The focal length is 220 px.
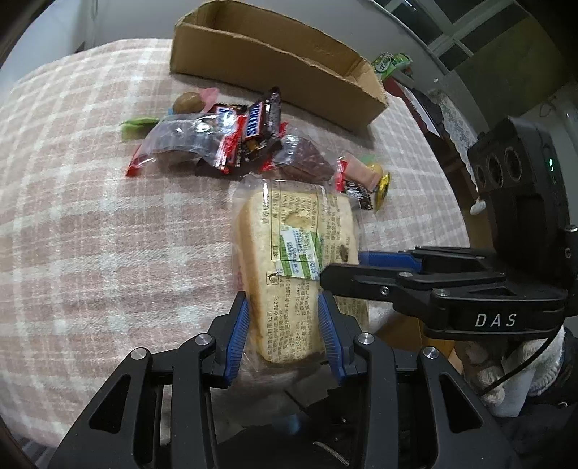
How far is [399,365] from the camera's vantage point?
6.4 centimetres

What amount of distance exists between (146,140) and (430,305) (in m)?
0.189

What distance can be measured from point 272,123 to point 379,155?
0.181 m

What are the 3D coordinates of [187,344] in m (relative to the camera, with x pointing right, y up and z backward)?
(-0.037, -0.040, -0.072)

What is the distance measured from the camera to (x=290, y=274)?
0.410 feet

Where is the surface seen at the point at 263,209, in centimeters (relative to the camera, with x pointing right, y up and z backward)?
(-1.2, 1.8, -12.8)

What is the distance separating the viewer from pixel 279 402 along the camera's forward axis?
0.131 meters

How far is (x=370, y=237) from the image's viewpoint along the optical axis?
0.212 m

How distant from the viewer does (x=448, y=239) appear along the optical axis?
0.303m

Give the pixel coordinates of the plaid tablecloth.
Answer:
(90, 224)

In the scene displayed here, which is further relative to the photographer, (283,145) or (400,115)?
(400,115)

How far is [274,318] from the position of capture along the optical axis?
116 millimetres

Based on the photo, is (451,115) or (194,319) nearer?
(194,319)

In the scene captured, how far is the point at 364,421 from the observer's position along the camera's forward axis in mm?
42

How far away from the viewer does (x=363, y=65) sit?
0.264 metres

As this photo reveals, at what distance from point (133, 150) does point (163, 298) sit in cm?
11.7

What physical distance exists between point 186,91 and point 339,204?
0.187m
